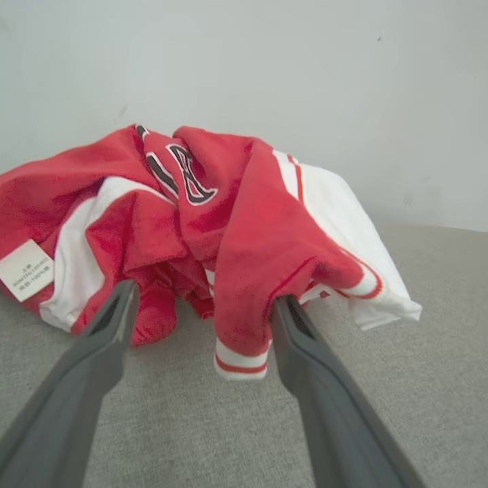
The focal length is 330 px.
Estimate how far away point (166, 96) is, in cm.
47.7
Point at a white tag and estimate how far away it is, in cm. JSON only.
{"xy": [24, 270], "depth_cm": 17.4}
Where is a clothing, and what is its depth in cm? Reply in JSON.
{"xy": [194, 224], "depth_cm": 15.7}
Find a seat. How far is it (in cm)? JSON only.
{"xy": [451, 379], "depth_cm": 21.1}
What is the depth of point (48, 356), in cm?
17.5
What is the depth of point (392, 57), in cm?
52.2
